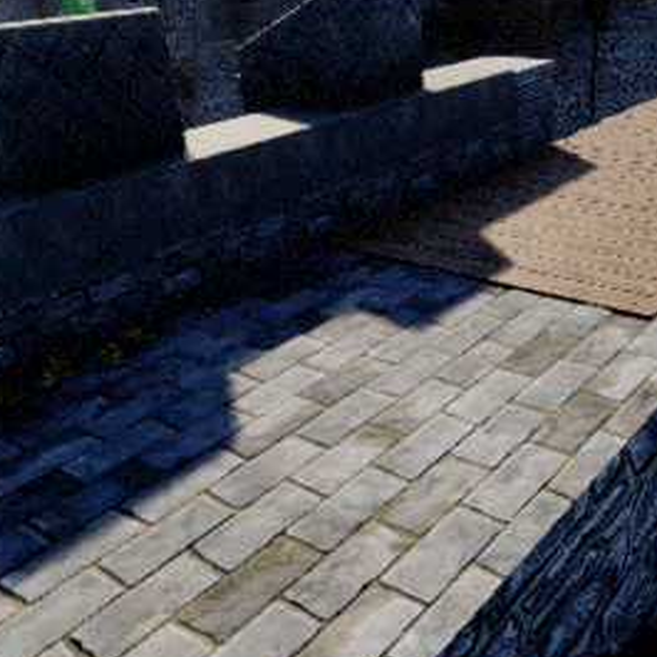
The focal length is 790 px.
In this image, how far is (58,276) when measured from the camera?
212 inches

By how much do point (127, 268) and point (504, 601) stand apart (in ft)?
11.9

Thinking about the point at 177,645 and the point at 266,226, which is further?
the point at 266,226

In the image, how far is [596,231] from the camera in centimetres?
686

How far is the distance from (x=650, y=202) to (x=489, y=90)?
218cm

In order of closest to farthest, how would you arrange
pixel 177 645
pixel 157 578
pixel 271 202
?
pixel 177 645 → pixel 157 578 → pixel 271 202

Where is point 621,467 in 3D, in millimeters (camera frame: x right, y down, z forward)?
(1560, 738, 4017)

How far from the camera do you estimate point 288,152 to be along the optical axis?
6610 mm

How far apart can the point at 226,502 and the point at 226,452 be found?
0.42m

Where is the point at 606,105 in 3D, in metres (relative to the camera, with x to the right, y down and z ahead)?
(8.41, -6.67, 23.43)

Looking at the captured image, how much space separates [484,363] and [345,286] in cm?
170

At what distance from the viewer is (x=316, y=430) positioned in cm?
446

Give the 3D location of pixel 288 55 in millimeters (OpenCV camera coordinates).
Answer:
(-312, -2449, 7435)

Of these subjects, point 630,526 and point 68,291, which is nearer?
point 630,526

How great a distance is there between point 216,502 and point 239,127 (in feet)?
12.8

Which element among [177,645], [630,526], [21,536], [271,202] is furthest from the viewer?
[271,202]

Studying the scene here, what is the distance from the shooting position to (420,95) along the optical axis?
775 centimetres

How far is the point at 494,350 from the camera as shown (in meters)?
5.11

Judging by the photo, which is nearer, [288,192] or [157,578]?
[157,578]

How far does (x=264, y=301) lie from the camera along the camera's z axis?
20.4 feet

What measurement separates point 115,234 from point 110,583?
2.77 metres

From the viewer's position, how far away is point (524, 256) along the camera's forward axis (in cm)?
647

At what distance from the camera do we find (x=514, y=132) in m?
9.15
